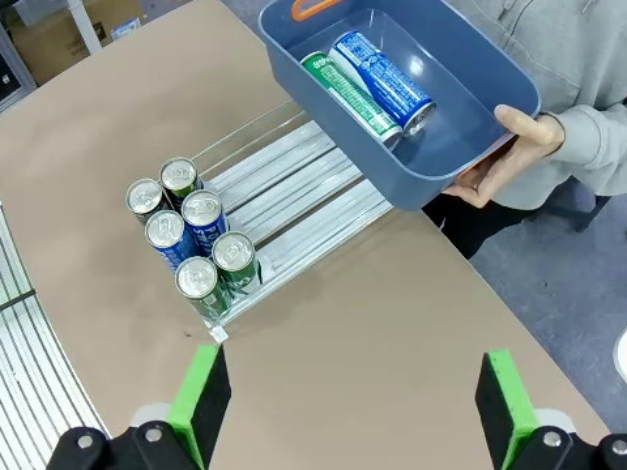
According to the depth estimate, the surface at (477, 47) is forty-eight centimetres from the camera.
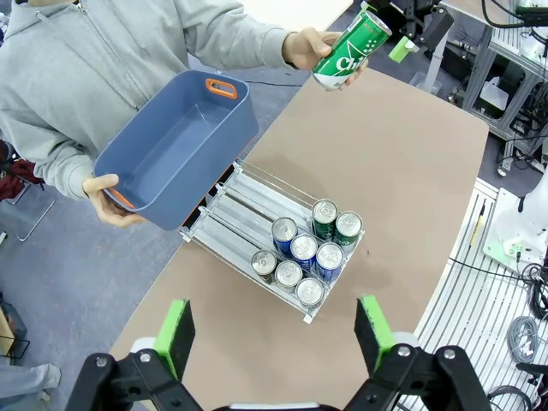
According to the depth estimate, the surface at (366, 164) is seventy-nine centimetres from the camera.
